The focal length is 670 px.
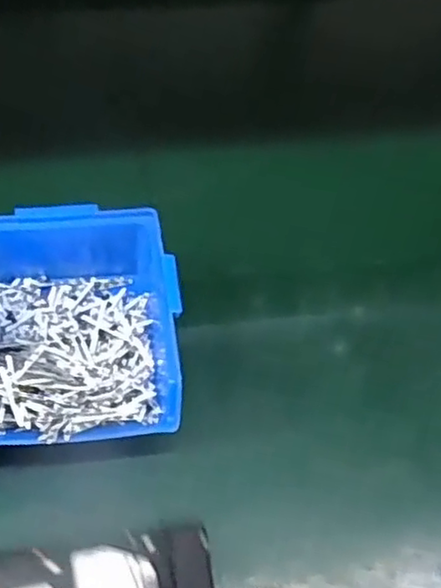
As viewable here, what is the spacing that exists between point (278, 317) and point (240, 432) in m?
0.087

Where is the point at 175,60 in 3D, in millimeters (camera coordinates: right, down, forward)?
(-53, -245, 765)

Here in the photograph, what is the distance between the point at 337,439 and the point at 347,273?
124mm

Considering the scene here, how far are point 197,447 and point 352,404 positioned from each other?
0.101 meters

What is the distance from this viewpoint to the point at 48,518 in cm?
36.8

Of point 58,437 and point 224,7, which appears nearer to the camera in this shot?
point 58,437

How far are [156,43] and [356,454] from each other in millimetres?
514

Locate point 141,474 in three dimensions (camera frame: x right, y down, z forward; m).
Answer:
(-0.048, 0.110, 0.389)

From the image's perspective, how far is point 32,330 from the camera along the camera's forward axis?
0.397 metres

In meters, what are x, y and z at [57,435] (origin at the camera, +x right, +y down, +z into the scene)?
(-0.090, 0.079, 0.354)

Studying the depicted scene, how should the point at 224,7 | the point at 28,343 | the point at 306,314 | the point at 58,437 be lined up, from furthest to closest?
the point at 224,7 → the point at 306,314 → the point at 28,343 → the point at 58,437

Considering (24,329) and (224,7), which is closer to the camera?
(24,329)

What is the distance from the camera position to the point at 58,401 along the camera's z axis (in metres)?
0.368

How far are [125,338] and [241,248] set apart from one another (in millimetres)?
117

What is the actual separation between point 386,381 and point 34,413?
221 mm

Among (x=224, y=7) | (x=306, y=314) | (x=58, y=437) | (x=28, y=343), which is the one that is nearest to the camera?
(x=58, y=437)

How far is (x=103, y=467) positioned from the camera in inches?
15.13

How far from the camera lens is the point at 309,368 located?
0.436 m

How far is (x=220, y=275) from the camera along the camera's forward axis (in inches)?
18.64

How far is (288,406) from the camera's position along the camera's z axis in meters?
0.423

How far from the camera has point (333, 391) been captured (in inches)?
16.91

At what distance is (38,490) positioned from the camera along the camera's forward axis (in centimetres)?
37.2

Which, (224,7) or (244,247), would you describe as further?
(224,7)
